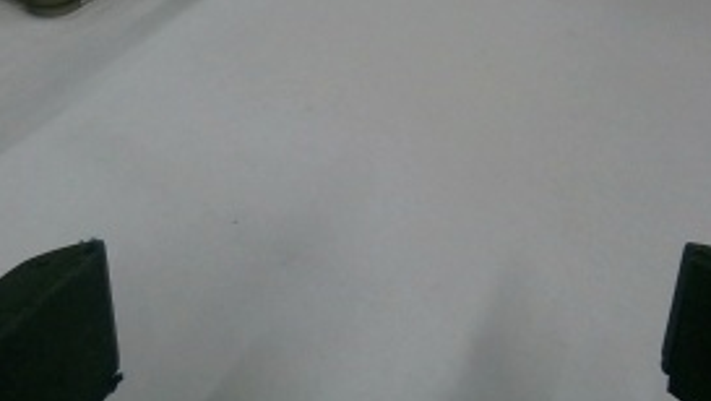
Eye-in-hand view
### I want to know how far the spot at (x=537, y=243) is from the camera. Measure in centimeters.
16.3 cm, roughly.

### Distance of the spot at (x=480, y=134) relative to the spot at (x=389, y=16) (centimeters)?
approx 6.7 cm

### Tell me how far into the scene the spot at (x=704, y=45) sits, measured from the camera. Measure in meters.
Estimated at 0.247 m.

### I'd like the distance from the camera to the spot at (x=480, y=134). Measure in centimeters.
It's about 18.9 cm away.

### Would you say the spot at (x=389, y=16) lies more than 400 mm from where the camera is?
No

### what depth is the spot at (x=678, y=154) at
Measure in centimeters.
Roughly 19.8 cm.

